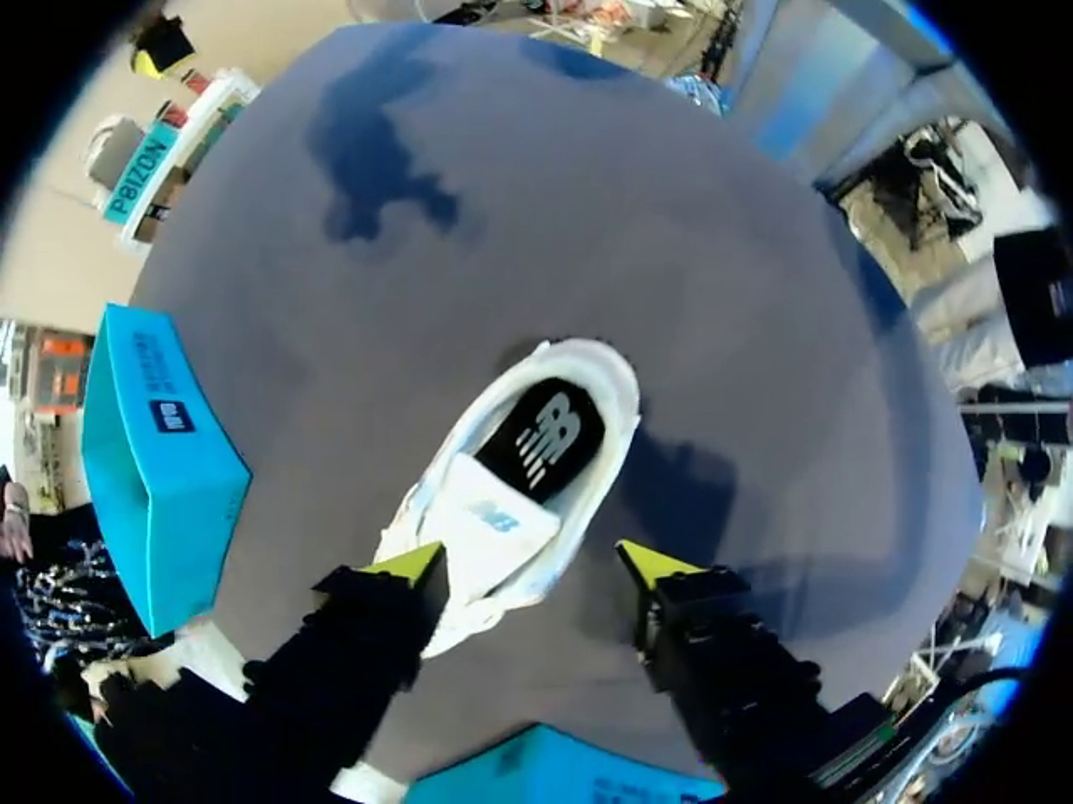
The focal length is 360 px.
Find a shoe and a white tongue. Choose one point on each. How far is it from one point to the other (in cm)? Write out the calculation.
Shoe: pixel (530, 506), depth ≈ 17.8 cm
White tongue: pixel (490, 526), depth ≈ 17.5 cm
Gap in the image plane ≈ 2.3 cm
Depth gap = 17.8 - 17.5 = 0.3 cm
Straight-line distance = √(gap in the image plane² + depth gap²) = √(2.3² + 0.3²) = 2.3 cm
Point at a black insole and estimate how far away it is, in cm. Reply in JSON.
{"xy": [549, 436], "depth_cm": 22.7}
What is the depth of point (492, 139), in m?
0.28
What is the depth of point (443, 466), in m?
0.18
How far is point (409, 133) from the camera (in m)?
0.28
